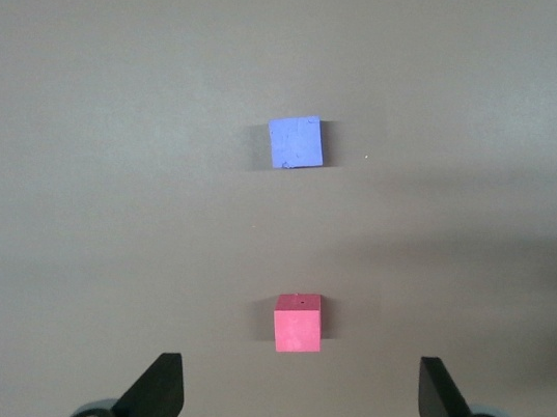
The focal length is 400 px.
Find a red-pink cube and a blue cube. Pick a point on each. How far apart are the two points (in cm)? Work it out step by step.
Red-pink cube: pixel (297, 315), depth ≈ 53.1 cm
Blue cube: pixel (295, 135), depth ≈ 48.6 cm
Offset in the image plane ≈ 22.8 cm
Depth offset = 53.1 − 48.6 = 4.5 cm
Total distance = √(offset in the image plane² + depth offset²) = √(22.8² + 4.5²) = 23.2 cm
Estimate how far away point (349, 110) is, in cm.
53.5
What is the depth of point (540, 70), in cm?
52.6
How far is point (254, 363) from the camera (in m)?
0.60
